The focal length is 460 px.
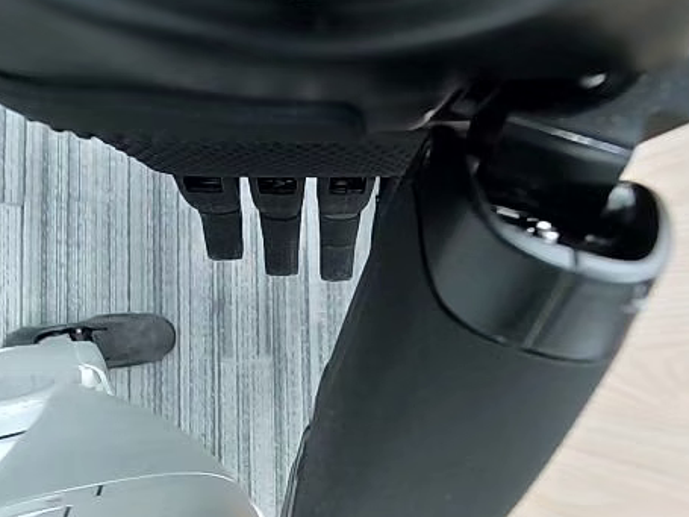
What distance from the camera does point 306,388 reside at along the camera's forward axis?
0.71m

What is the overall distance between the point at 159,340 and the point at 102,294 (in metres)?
0.10

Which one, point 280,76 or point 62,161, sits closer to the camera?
point 280,76

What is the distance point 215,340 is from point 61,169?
0.998 feet

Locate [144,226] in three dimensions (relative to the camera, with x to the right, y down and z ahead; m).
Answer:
(-0.274, -0.044, 0.616)

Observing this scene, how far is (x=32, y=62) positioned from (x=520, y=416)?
3.07 inches

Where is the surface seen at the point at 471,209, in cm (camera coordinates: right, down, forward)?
(1.5, -0.6, 5.5)

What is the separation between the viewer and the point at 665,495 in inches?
16.53

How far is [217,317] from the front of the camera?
654 millimetres

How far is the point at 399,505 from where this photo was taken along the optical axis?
78 mm

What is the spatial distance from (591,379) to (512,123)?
0.04 m

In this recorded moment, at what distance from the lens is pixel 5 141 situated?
0.55 metres

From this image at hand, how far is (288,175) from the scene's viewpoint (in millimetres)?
108

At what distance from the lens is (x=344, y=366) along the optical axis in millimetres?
76

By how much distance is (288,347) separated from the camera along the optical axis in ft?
2.31

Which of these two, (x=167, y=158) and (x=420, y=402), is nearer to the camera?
(x=420, y=402)

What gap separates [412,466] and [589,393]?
28 mm

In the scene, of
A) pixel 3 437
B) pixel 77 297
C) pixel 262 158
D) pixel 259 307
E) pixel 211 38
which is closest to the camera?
pixel 211 38

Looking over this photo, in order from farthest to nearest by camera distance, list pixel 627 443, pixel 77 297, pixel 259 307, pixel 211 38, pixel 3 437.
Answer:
pixel 259 307 → pixel 77 297 → pixel 627 443 → pixel 3 437 → pixel 211 38

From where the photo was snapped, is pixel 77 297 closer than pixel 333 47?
No

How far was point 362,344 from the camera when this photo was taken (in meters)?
0.07

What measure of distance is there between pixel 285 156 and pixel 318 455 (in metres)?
0.06

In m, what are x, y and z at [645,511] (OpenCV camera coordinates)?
(0.272, 0.229, 0.434)
